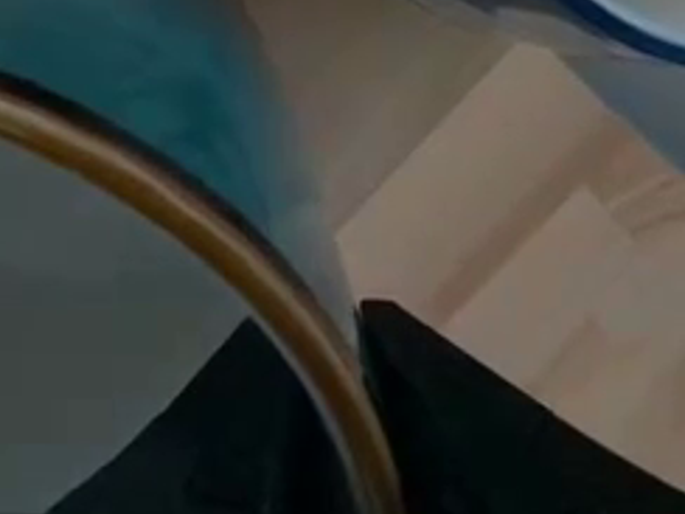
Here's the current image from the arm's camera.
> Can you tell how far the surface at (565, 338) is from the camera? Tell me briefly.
16 in or so.
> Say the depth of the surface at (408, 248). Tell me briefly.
Roughly 15 in.
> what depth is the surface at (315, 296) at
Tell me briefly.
Roughly 3 in from the viewpoint.
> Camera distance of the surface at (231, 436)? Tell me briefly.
Roughly 3 in.
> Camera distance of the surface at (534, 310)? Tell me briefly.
Maybe 16 in.
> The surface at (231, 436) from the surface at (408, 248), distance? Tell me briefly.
Around 12 in.
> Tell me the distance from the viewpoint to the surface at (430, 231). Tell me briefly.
I'd estimate 15 in.
